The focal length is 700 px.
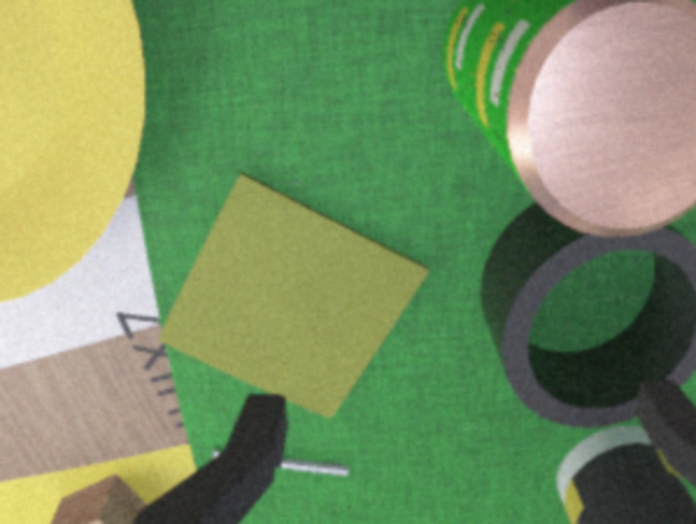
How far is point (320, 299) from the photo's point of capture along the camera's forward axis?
310 millimetres

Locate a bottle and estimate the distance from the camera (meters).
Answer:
[631,506], 0.300 meters

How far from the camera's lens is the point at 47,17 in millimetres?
256

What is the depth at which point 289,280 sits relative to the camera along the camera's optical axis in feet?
1.005

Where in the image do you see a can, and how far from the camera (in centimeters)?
[597,94], 15.5 centimeters

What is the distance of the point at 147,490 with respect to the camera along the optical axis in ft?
1.198

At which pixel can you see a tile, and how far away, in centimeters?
[289, 296], 31.0 centimeters

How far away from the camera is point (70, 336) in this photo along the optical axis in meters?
0.323

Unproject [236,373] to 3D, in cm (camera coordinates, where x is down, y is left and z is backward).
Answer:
(5.3, 5.3, -32.7)

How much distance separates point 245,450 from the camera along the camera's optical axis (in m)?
0.154

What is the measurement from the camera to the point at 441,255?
1.006ft

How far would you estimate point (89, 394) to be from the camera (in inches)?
13.30
